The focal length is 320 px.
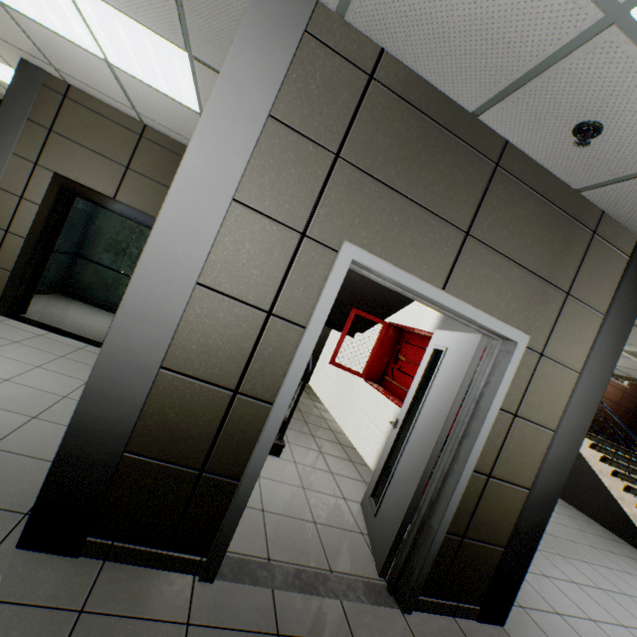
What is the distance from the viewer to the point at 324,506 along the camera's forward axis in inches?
125

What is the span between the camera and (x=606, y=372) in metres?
2.56

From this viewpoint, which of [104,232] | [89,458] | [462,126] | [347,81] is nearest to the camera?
[89,458]

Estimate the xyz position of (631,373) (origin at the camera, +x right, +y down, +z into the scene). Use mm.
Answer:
(6857, 1210, 6977)

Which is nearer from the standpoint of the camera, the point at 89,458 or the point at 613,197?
the point at 89,458

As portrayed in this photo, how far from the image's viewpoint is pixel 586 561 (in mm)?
4590

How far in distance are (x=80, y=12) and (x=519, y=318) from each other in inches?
174

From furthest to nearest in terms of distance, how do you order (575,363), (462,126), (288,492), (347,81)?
(288,492) > (575,363) > (462,126) > (347,81)

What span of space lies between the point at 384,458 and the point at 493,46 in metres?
3.34

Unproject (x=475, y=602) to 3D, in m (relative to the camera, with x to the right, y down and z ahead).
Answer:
(1.24, 2.24, 2.51)

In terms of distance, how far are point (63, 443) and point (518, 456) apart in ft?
9.83

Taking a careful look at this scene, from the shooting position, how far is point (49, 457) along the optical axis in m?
2.31

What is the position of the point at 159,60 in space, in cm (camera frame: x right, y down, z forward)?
(-145, -236, 291)

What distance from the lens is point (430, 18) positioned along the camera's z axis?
1.59 meters

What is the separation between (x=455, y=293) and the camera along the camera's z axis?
216 cm

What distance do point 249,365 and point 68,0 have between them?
3.43m

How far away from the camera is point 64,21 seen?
9.67ft

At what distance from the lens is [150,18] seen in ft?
7.97

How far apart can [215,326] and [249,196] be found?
29.5 inches

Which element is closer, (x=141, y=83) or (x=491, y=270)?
(x=491, y=270)

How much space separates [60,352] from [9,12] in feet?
11.9

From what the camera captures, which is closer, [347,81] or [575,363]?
[347,81]

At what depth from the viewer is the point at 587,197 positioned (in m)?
2.34
